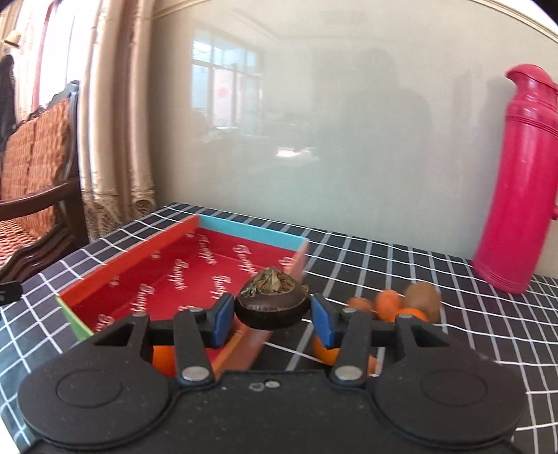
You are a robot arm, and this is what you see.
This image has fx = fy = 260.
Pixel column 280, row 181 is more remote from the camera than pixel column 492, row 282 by 0.22 metres.
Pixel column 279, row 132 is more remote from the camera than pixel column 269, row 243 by 0.16 metres.
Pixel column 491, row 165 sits 0.34 metres from the camera.
